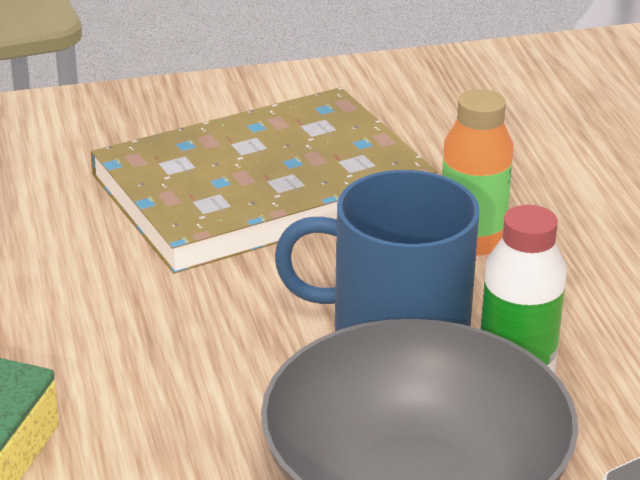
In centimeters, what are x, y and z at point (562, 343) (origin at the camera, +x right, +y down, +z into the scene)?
(14.7, 6.3, 101.2)

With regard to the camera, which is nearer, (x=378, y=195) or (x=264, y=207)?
(x=378, y=195)

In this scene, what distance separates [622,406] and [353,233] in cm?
18.5

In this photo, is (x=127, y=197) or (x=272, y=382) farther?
(x=127, y=197)

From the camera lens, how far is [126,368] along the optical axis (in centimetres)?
98.7

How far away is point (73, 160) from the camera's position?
118.3 cm

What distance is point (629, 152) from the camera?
1.201 meters

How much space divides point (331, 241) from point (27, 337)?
21.4 centimetres

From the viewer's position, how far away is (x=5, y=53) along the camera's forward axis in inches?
90.90

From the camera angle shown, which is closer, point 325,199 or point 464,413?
point 464,413

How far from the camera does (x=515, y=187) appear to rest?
1160 millimetres

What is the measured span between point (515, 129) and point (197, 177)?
25.1 cm

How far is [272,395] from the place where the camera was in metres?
0.897

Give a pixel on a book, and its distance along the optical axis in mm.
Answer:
(246, 175), 1130 mm

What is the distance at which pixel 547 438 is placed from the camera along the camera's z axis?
0.899 m

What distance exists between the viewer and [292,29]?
3.358 meters

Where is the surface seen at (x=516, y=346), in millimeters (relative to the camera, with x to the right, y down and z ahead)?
(110, 60, 931)

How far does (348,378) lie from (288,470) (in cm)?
11.3
